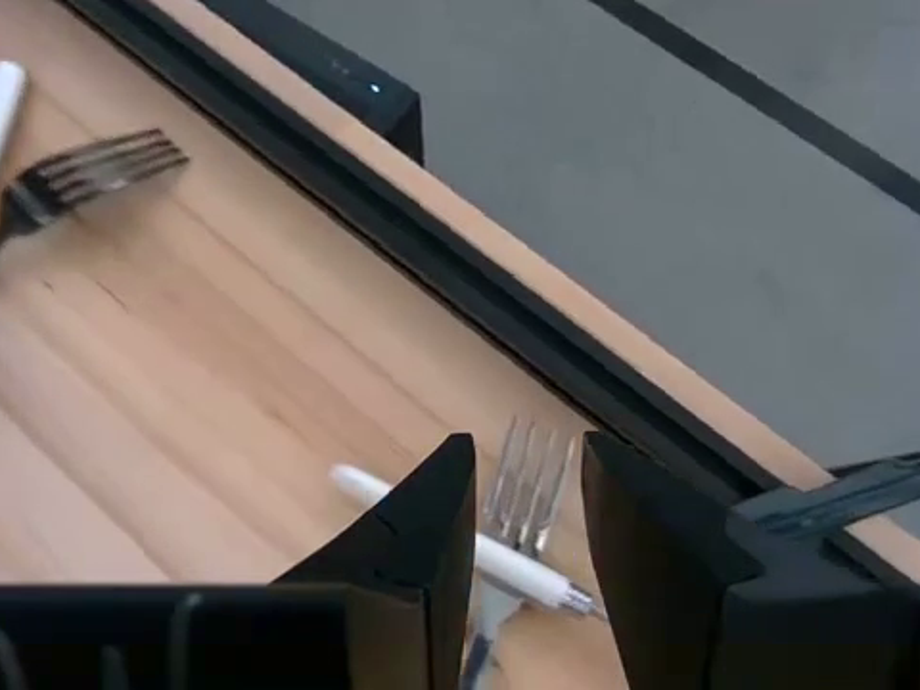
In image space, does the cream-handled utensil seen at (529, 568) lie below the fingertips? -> yes
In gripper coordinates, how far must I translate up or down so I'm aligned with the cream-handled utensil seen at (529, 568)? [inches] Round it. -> down 3
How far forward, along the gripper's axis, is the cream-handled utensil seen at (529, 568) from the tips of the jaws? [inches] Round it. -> 3
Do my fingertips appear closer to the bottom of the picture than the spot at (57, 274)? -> yes
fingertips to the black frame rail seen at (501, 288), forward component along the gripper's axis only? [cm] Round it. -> 13
